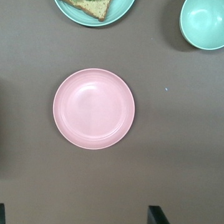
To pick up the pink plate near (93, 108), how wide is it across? That'd be about 0.203m.
